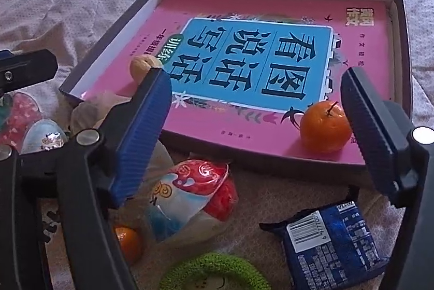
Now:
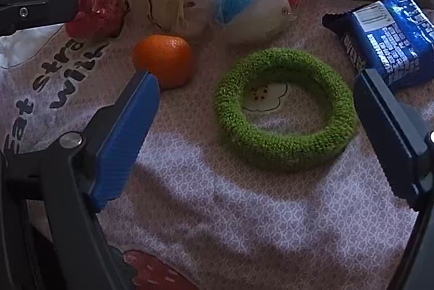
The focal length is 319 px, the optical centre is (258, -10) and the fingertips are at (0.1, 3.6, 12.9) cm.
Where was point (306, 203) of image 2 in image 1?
out of view
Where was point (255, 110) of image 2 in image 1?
out of view
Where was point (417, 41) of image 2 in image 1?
[350, 263]
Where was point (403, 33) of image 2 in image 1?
[336, 253]
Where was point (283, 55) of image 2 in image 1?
[215, 265]
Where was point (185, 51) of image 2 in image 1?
[132, 240]
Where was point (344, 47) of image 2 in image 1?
[281, 249]
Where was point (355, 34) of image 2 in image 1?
[287, 251]
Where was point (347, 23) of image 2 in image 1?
[282, 234]
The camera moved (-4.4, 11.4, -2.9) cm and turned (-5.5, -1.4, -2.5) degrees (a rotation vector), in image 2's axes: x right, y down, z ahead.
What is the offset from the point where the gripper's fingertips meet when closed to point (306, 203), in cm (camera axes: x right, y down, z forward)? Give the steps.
Same point in image 1: out of view, so can't triangulate
Depth by eye ≈ 12.8 cm
Right of the camera ≈ 2.3 cm
Down from the camera ≈ 10.3 cm
From the fingertips = (right, down, depth) - fingertips = (2.3, 10.3, 12.8) - (0.1, 3.6, 12.9) = (2.2, 6.7, -0.1) cm
Would closing now pinch that exact spot? no
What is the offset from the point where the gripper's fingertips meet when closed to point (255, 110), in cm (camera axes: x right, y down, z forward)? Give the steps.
Same point in image 1: out of view, so can't triangulate
Depth by eye ≈ 18.3 cm
Right of the camera ≈ -0.2 cm
Down from the camera ≈ 7.2 cm
From the fingertips = (right, down, depth) - fingertips = (-0.2, 7.2, 18.3) - (0.1, 3.6, 12.9) = (-0.3, 3.6, 5.4) cm
Would closing now pinch that exact spot? no
